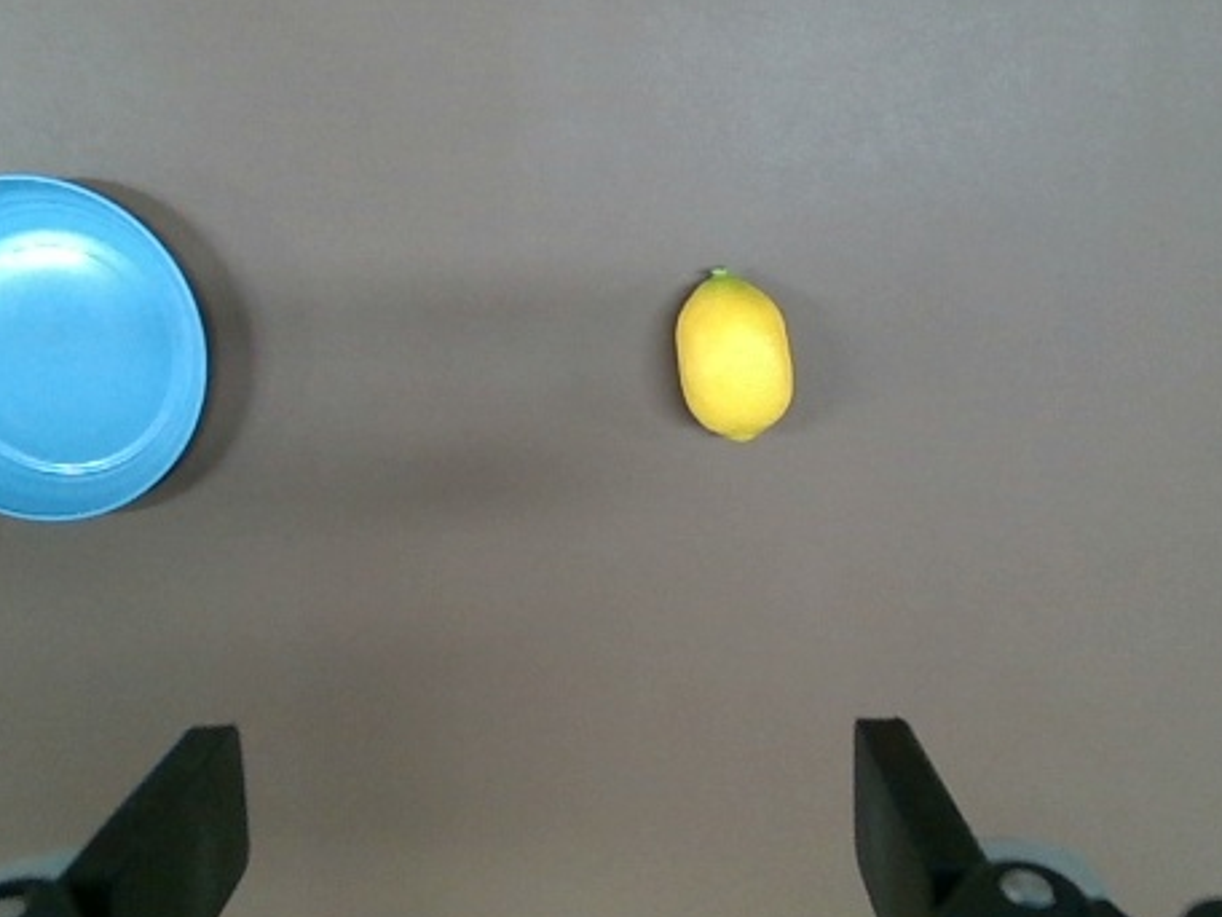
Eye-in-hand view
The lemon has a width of 0.058m.
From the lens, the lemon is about 0.540m away.
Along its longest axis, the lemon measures 0.094m.
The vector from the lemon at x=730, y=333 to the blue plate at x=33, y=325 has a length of 0.397m.
